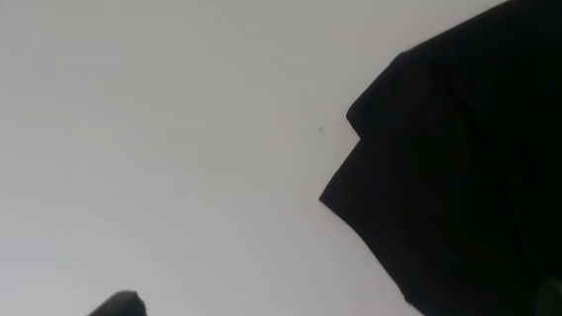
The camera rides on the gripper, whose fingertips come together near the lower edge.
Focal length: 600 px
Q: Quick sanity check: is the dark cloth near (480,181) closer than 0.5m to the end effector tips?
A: Yes
